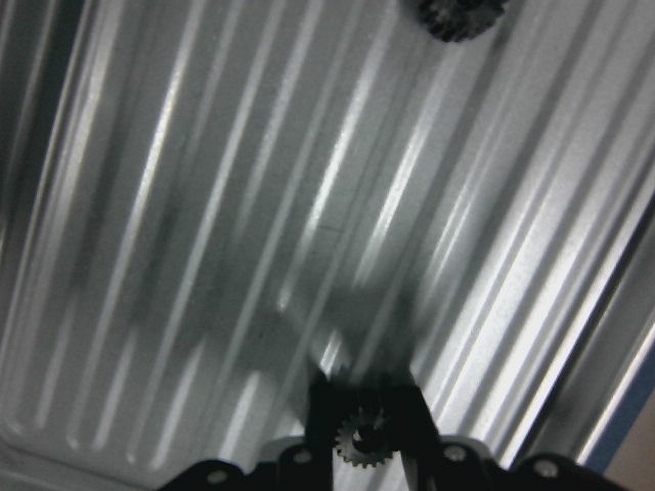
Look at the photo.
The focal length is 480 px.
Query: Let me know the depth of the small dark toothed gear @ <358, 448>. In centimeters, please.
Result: Somewhere near 15.0 cm.
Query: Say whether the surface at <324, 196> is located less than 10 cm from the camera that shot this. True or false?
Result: False.
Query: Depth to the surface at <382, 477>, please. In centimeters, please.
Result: Around 16.1 cm.
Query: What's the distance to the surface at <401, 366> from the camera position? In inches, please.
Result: Close to 6.0 in.
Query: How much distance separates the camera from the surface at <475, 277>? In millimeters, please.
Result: Estimated at 146 mm.
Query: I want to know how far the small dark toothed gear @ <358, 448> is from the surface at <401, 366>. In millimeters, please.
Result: I get 29 mm.
